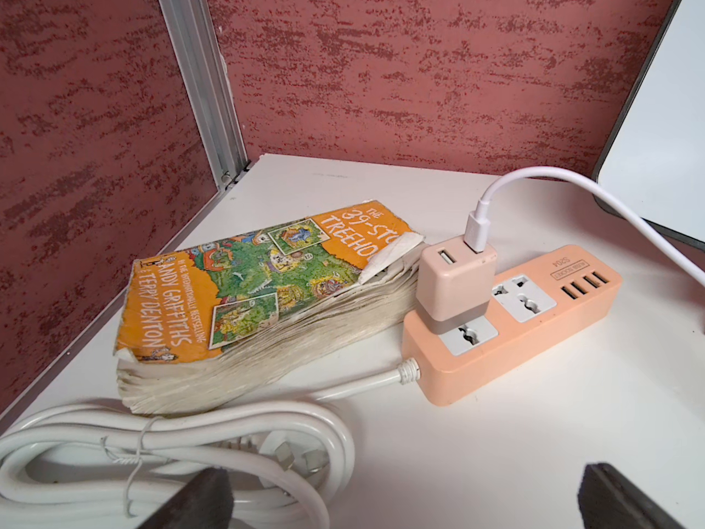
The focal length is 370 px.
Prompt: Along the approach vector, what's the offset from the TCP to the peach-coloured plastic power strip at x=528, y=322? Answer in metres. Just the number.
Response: 0.131

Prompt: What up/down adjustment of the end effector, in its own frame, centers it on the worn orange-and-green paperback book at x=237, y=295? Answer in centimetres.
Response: down: 3.3

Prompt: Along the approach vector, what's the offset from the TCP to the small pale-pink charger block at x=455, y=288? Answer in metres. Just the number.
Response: 0.113

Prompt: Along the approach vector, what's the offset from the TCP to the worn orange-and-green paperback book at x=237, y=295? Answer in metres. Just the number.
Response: 0.148

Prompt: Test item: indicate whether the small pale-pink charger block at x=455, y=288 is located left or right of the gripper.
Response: right

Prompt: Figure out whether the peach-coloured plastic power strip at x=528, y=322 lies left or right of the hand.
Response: right

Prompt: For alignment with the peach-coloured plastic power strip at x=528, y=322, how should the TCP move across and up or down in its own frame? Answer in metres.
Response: right: 0.076 and down: 0.042

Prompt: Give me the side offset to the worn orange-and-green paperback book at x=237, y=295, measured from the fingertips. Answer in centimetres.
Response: left: 11.0

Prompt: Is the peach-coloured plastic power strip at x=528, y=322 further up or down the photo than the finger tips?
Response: up

